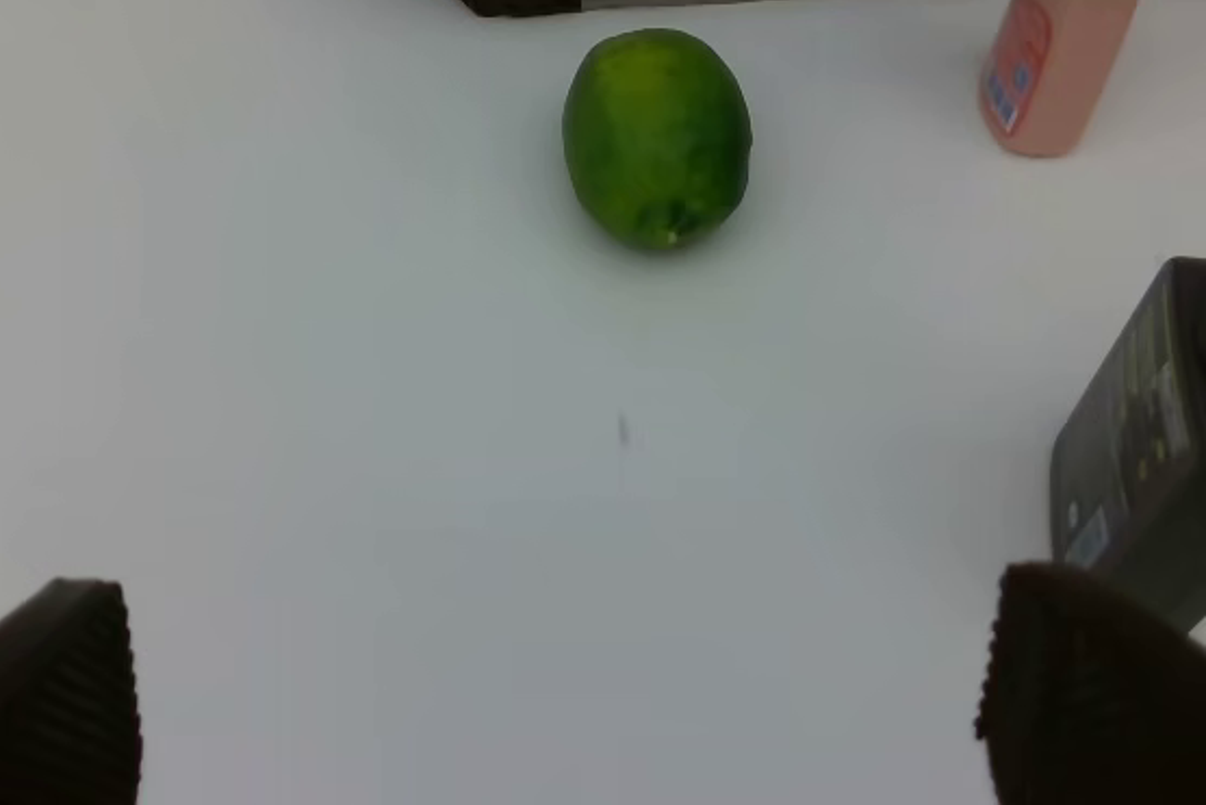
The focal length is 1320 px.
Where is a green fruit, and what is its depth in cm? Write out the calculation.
Pixel: (658, 139)
Edges: (657, 29), (657, 250)
Apparent size = 250 − 29 = 221 px
True size ≈ 7.4 cm
Distance from the camera = focal length × true size ÷ apparent size = 1320 × 7.4 ÷ 221 = 44.2 cm
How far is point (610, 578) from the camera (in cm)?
37.8
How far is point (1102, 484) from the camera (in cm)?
34.7
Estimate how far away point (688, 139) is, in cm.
41.9
